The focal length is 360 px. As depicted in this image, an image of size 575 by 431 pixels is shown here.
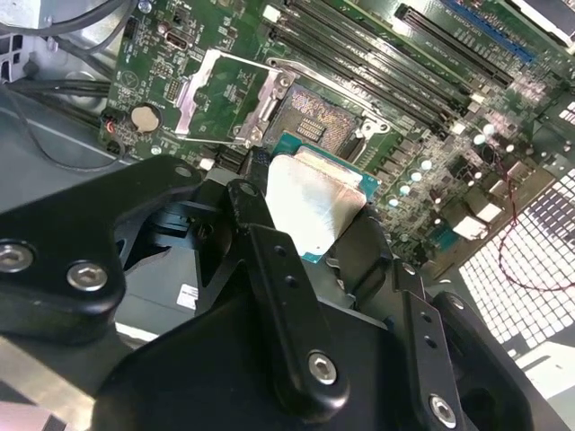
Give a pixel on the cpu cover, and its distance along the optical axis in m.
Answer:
(225, 94), 0.256 m

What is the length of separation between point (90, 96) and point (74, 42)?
3.7cm

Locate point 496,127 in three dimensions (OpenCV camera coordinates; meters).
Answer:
(0.157, -0.065, 0.263)

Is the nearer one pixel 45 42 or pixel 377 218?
pixel 377 218

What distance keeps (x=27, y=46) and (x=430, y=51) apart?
27.9cm

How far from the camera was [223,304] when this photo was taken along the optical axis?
2.95 inches

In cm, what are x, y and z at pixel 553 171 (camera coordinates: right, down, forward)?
(19.1, -3.1, 25.2)

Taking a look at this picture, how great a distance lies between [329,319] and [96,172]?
23.5 centimetres

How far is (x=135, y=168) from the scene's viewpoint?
9.3 cm

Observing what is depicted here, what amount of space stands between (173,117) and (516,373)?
0.833ft

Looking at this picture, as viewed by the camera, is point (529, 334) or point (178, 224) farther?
point (529, 334)

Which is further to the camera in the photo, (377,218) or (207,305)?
(377,218)

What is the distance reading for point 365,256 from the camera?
0.429 feet

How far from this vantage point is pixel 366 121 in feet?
0.85

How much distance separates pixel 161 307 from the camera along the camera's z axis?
0.20 meters

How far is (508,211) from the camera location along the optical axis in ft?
0.90

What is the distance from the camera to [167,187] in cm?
9.3

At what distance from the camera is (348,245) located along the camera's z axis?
14.5 cm
